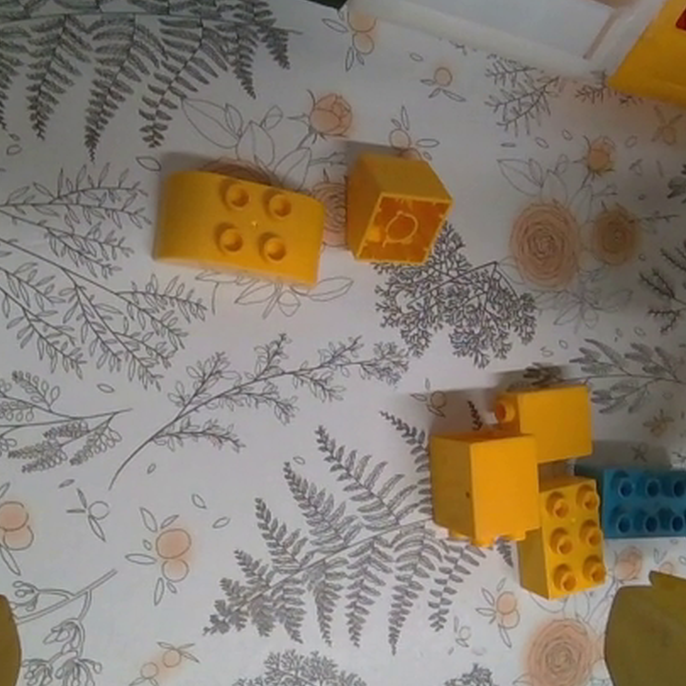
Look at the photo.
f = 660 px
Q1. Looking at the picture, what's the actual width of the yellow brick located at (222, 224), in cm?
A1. About 3.2cm

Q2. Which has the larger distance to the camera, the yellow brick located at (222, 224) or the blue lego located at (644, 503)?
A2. The blue lego

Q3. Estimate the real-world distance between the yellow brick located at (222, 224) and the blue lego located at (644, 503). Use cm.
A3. About 22.7cm

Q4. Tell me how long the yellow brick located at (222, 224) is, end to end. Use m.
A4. About 0.061m

